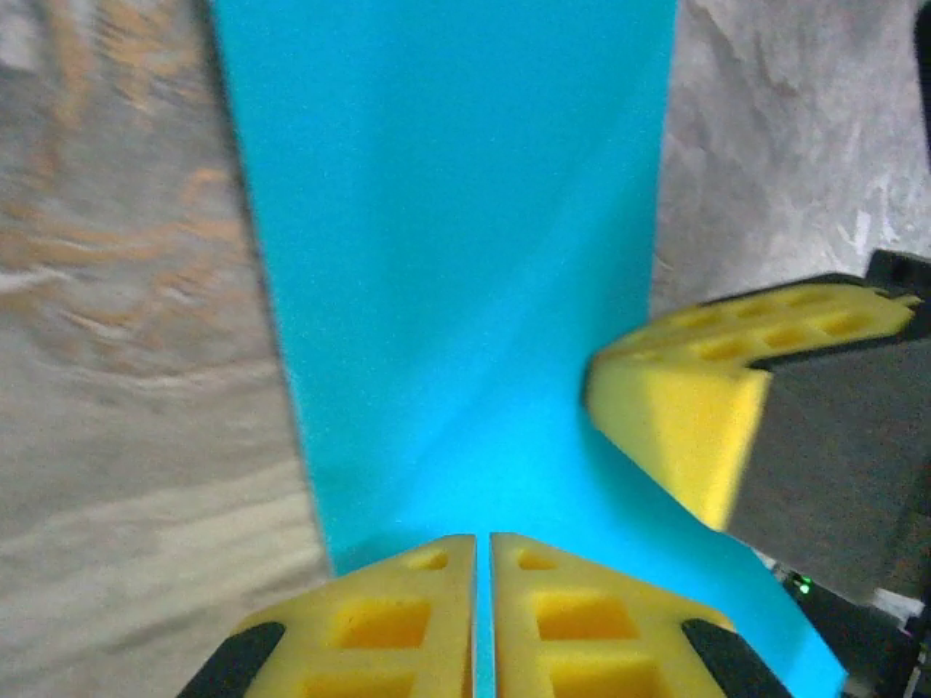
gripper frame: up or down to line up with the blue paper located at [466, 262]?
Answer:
Up
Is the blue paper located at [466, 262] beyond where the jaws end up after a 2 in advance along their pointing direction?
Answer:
No
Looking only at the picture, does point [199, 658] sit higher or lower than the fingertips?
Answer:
Lower
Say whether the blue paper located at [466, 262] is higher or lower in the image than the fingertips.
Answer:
Higher
